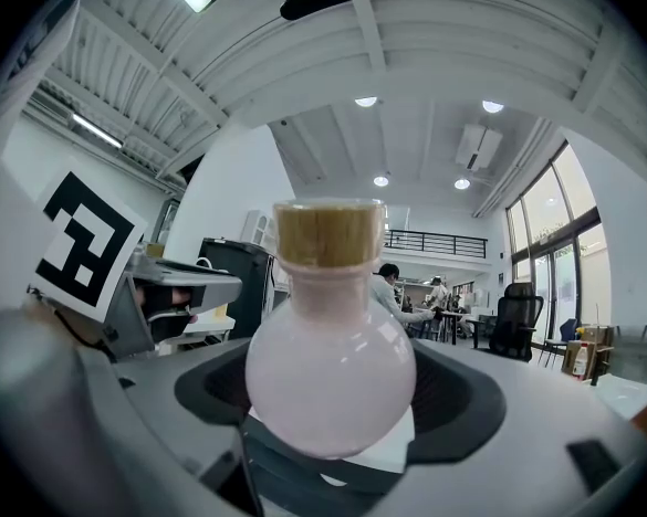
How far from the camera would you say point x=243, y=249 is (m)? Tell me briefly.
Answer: It's about 1.30 m away.
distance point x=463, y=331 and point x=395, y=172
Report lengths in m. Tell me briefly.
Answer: About 6.36 m, straight-line.
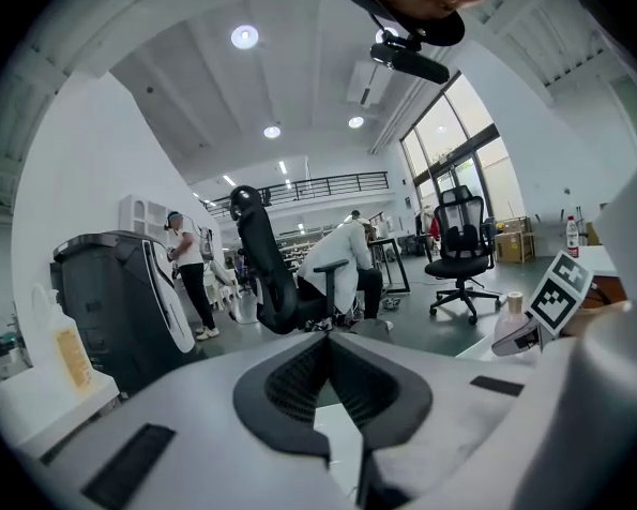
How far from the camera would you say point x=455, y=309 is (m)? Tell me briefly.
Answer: It's about 1.17 m away.
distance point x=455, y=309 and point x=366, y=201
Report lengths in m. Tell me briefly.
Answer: About 5.76 m, straight-line.
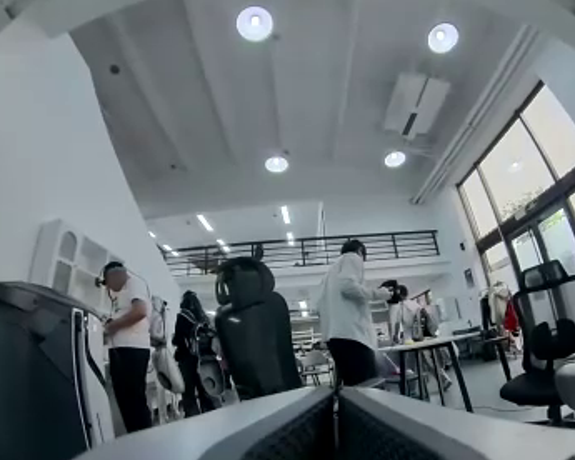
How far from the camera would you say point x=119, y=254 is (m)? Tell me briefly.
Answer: It's about 2.72 m away.
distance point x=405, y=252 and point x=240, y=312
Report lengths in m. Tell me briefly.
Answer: About 6.59 m, straight-line.
